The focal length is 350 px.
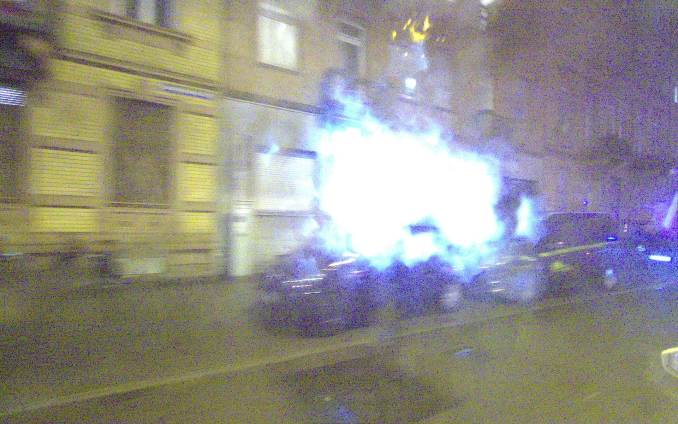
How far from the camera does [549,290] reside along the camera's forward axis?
755cm

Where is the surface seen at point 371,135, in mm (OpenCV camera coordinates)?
(879, -2256, 10343)

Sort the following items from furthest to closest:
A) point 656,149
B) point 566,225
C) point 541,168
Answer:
point 656,149
point 541,168
point 566,225

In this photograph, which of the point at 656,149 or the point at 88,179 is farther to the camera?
the point at 656,149

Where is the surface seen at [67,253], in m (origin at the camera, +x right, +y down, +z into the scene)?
(-5.16, 0.70, 6.55)

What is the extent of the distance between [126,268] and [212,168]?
272cm

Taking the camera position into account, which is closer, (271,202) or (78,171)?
(78,171)

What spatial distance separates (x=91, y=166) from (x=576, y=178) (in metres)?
18.7

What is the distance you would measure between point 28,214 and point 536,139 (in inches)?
654

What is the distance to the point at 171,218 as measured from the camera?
770 cm

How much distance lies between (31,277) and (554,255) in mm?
10118

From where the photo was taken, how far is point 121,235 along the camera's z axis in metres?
7.19

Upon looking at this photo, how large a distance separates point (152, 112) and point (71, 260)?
130 inches

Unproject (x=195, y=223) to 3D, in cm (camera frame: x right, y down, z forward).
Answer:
(-334, 19, 795)

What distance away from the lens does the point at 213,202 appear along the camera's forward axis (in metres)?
8.11

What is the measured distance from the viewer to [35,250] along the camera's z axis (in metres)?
6.50

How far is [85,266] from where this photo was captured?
6.86m

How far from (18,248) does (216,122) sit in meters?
4.34

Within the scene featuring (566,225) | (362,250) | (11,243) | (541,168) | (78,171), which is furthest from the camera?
(541,168)

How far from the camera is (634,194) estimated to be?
20.2 m

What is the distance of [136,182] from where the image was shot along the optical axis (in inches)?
295

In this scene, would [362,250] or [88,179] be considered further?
[88,179]

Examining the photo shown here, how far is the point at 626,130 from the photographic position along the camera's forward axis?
19.1 meters
